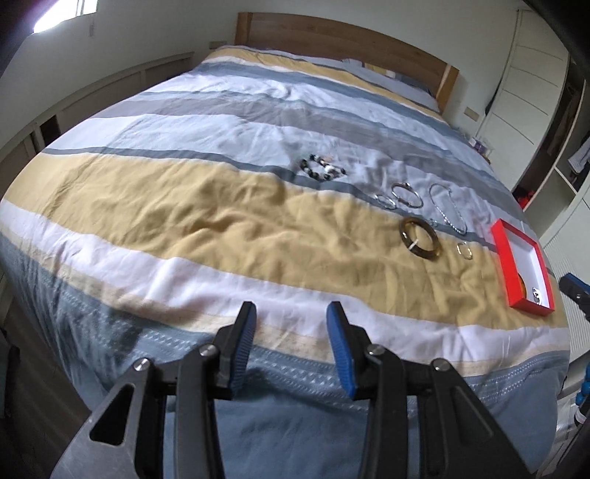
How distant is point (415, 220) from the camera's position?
33.0 cm

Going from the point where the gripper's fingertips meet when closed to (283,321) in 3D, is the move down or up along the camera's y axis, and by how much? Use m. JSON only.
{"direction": "down", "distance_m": 0.028}

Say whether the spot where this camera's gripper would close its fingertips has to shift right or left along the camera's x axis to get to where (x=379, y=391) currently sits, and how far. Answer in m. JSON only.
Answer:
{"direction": "right", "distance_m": 0.027}

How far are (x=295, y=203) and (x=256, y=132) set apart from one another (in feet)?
0.704

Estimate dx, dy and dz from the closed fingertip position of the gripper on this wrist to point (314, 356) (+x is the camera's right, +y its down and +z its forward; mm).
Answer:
(19, 56, 44)

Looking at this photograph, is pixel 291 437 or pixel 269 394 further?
pixel 269 394

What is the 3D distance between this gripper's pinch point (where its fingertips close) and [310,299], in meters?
0.084

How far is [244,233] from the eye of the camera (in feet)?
0.825

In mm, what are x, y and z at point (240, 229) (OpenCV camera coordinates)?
(-59, -21, 254)

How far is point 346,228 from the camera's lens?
11.23 inches

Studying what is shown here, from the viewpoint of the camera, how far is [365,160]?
41.9 cm

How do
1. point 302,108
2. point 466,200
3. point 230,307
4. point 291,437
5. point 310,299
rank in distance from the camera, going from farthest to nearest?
point 302,108 → point 466,200 → point 310,299 → point 230,307 → point 291,437

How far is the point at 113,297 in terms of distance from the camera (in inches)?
6.63

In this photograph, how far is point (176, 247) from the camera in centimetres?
22.6

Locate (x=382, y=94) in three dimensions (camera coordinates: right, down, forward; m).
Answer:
(0.549, -0.933, 1.063)

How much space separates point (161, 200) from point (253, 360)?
0.754 feet

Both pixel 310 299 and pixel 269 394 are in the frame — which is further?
pixel 310 299

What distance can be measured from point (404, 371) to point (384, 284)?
18.8 centimetres

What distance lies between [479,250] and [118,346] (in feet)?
1.834

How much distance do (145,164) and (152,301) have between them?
257 millimetres

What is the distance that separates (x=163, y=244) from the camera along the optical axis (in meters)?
0.228

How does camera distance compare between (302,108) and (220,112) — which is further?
(302,108)

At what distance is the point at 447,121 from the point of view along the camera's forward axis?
146.6cm

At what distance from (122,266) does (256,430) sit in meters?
0.205

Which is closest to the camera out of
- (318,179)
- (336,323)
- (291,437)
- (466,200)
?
(336,323)

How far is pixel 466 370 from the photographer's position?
186 mm

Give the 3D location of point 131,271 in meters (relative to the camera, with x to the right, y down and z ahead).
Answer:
(-0.167, 0.024, 0.192)
